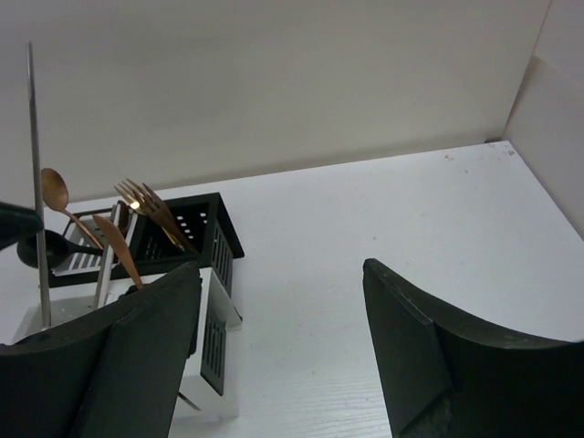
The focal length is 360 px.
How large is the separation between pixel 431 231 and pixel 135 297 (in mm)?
471

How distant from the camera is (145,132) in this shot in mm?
567

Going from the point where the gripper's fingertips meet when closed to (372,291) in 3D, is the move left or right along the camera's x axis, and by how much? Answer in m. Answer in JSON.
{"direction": "right", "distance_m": 0.034}

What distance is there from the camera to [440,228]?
0.510 metres

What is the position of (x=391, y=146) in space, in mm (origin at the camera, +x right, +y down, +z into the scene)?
(169, -131, 628)

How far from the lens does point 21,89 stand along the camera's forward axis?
1.638 feet

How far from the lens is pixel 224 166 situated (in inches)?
24.88

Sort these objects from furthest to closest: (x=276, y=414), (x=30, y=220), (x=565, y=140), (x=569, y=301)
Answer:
(x=565, y=140) → (x=569, y=301) → (x=276, y=414) → (x=30, y=220)

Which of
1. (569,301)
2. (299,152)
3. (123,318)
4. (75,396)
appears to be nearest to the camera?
(75,396)

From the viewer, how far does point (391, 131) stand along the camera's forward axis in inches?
23.80

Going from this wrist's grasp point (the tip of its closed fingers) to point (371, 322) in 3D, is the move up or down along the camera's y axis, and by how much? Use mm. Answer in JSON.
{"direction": "down", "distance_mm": 19}

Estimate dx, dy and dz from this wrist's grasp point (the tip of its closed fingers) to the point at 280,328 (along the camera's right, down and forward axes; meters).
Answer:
(-0.011, 0.113, 0.296)

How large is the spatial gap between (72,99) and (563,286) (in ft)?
2.289

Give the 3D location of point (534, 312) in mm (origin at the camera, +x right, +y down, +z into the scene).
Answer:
(279, 105, 413)

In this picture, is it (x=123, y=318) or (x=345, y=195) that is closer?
(x=123, y=318)

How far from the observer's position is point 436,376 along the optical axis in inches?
2.88

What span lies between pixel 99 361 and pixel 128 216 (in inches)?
14.63

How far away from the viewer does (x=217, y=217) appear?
43.4 centimetres

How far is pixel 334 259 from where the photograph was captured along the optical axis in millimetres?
502

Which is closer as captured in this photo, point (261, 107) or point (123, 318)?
point (123, 318)

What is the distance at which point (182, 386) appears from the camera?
307 millimetres

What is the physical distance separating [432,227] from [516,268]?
4.59 inches

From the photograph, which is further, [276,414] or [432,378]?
[276,414]

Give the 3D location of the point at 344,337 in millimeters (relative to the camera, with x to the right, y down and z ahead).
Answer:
(60, 137, 427)

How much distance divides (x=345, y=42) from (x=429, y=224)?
27.9 cm

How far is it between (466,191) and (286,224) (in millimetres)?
280

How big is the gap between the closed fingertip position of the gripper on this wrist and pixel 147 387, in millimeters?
68
